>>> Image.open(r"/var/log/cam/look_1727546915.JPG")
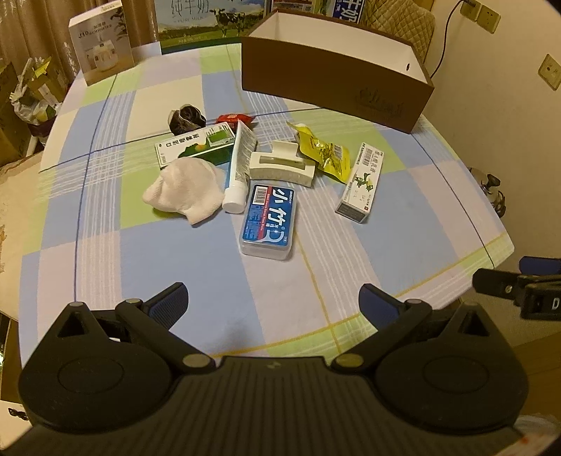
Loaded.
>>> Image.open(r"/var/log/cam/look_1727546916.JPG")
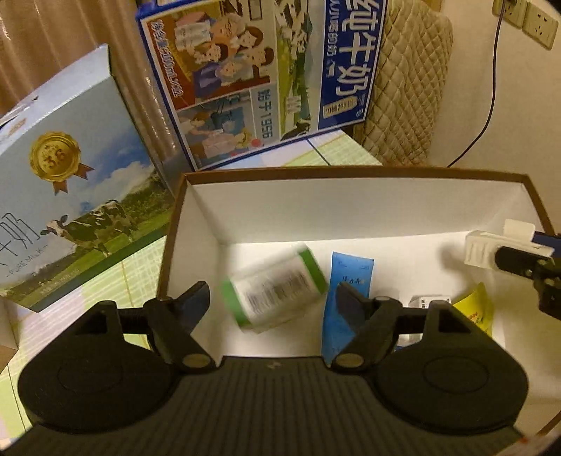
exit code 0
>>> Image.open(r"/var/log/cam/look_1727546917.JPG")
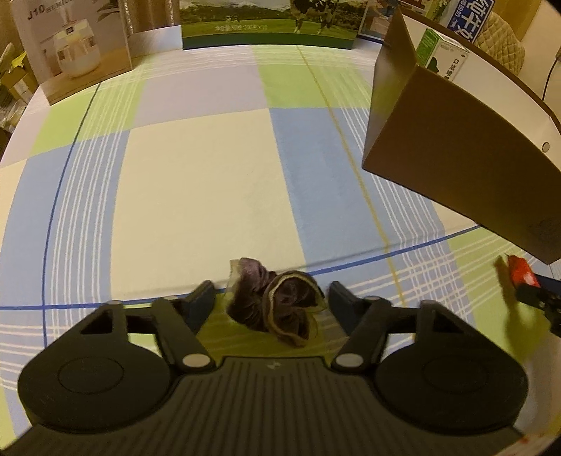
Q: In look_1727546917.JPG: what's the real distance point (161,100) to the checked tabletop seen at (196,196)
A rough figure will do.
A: approx 141 mm
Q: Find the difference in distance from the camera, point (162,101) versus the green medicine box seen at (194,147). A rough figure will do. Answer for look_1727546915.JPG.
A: My estimate is 95 mm.
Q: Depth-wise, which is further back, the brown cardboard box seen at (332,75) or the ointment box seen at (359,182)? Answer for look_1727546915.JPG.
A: The brown cardboard box lies farther out.
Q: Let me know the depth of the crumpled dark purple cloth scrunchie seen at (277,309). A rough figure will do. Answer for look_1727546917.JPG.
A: Its depth is about 124 mm.
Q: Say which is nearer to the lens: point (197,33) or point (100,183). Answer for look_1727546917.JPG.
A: I'd say point (100,183).
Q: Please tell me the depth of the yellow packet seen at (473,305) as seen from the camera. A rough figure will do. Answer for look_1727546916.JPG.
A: 199 mm.
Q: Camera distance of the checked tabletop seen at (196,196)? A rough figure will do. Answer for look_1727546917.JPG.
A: It's roughly 202 mm from the lens.
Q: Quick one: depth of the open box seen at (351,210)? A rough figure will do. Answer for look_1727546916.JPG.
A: 231 mm, roughly.
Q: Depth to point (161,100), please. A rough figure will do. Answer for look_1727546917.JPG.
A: 249 mm, roughly.
